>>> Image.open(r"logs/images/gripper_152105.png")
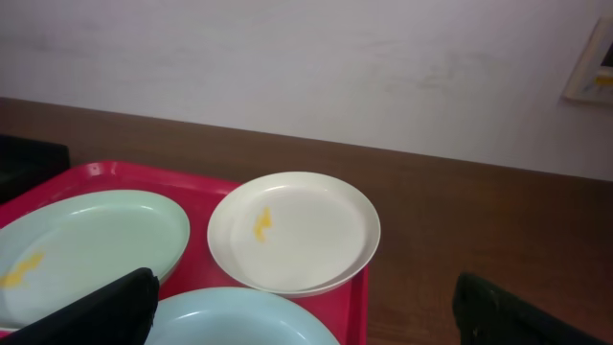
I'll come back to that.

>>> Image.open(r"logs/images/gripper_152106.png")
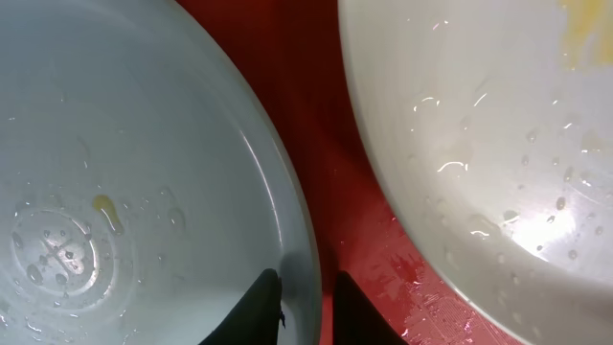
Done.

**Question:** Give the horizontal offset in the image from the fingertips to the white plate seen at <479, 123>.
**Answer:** 0.046 metres to the right

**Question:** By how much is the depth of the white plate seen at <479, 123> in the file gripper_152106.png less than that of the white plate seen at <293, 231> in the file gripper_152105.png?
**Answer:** 0.276 metres

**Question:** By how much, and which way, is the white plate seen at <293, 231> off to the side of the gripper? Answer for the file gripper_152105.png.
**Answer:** 0.013 metres to the left

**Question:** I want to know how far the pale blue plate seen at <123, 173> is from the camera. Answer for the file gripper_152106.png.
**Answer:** 0.102 metres

